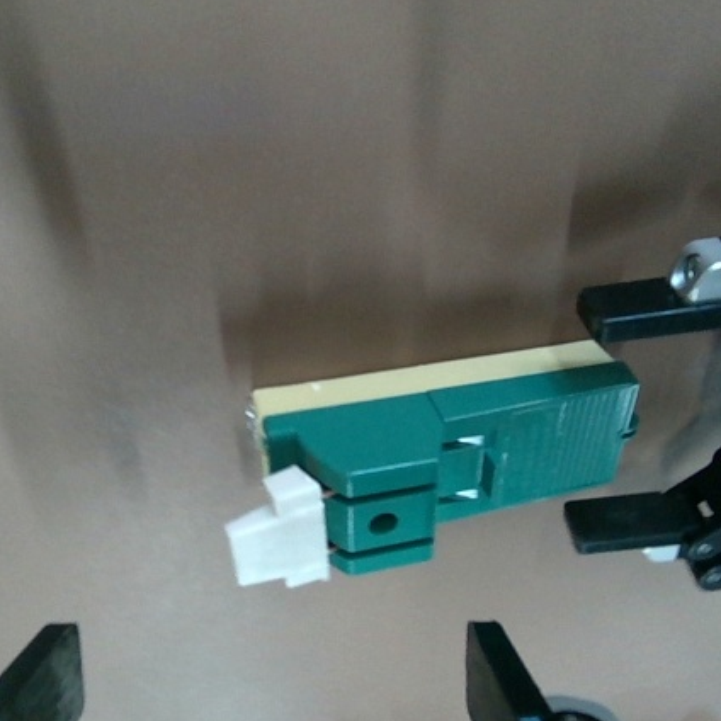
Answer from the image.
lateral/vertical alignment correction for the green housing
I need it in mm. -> 34 mm right, 41 mm up
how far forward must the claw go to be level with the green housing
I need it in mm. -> 21 mm
